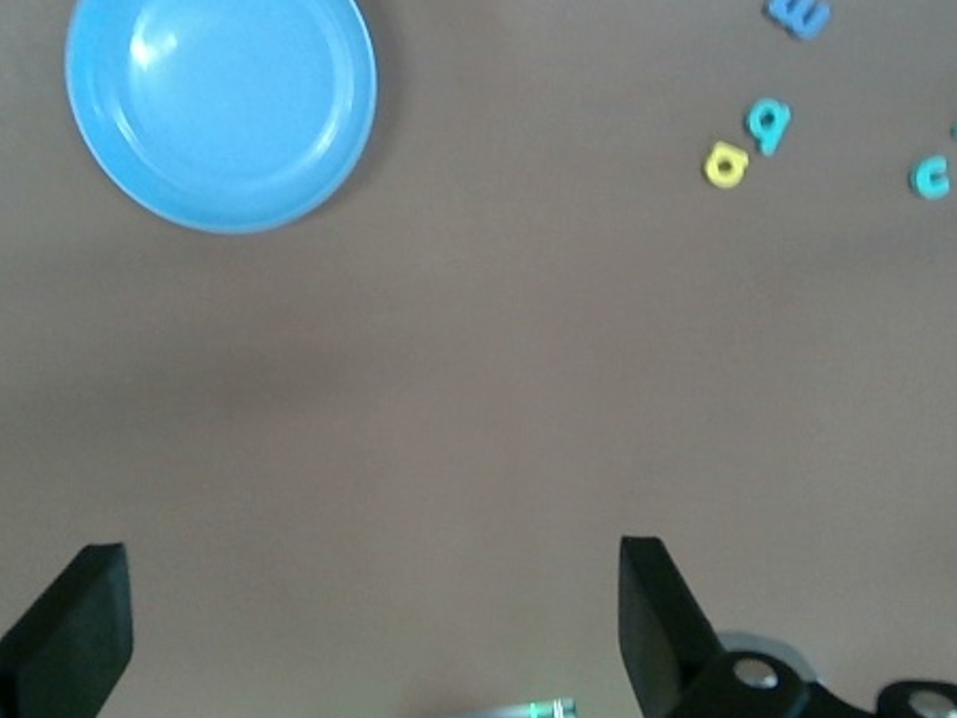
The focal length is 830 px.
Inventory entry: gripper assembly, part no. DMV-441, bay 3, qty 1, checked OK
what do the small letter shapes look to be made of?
Plastic or foam, by the look
The blue plate seen at [220, 71], left of the hand or right of it?
For alignment with the blue plate seen at [220, 71], the direction of travel is left.
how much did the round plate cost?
I can't tell its price from a photo.
fingertips to the blue plate seen at [220, 71], forward component along the approach axis only? No need to be exact.
Looking down the gripper's axis, the fingertips are behind the blue plate seen at [220, 71] by 389 millimetres.
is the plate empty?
Yes, nothing on it
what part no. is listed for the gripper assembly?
DMV-441
